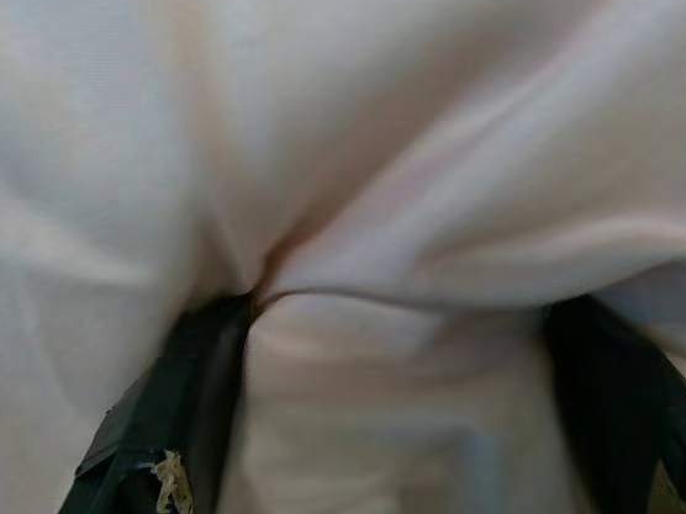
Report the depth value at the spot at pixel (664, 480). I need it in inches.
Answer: approx. 2.7 inches
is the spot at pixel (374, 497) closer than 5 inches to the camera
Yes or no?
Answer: yes
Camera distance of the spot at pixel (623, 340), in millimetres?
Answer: approx. 74 millimetres
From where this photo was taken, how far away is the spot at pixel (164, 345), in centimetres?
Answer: approx. 7.1 centimetres
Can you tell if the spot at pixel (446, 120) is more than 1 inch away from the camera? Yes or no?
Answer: yes
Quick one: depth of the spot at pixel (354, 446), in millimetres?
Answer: approx. 84 millimetres
